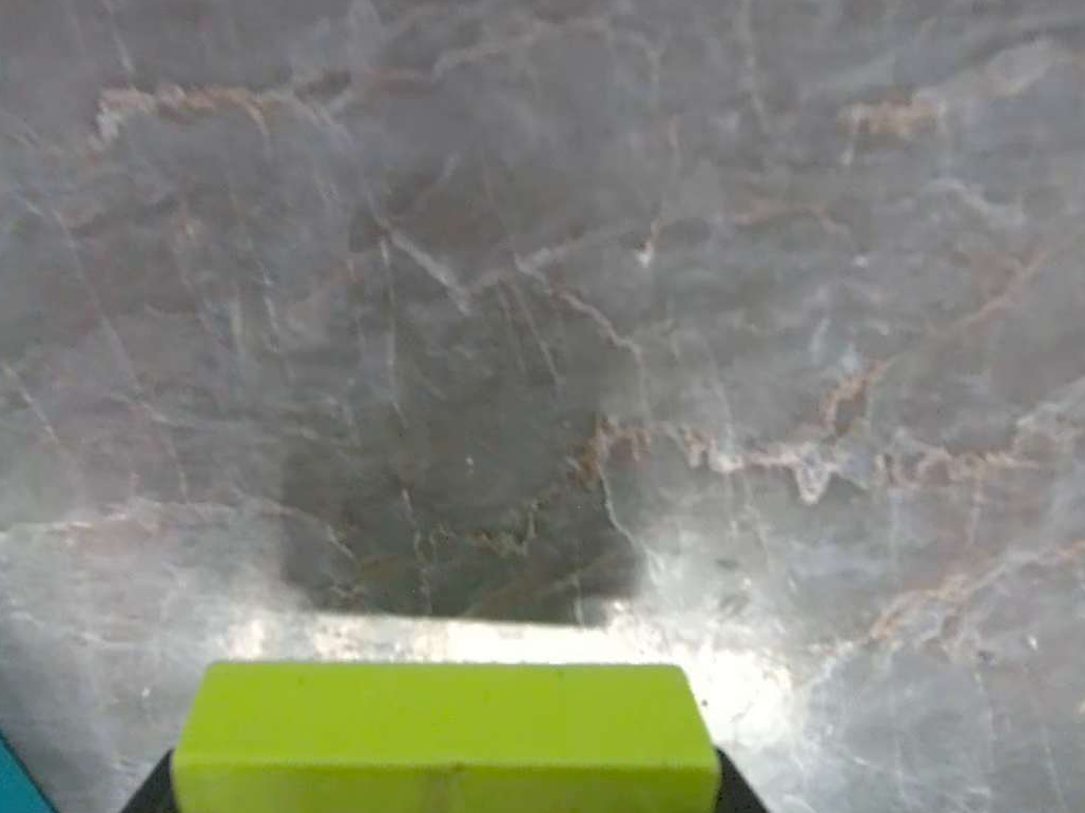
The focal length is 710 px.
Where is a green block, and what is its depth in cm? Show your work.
Position in the image: (400, 804)
Edge pixels: (177, 804), (712, 804)
Size in pixels = 712 - 177 = 535 px
Physical size ≈ 6.1 cm
Depth = focal length · physical size / size in pixels = 710 · 6.1 / 535 = 8.1 cm
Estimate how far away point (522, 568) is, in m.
0.111
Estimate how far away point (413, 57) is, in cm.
9.0
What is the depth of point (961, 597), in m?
0.110
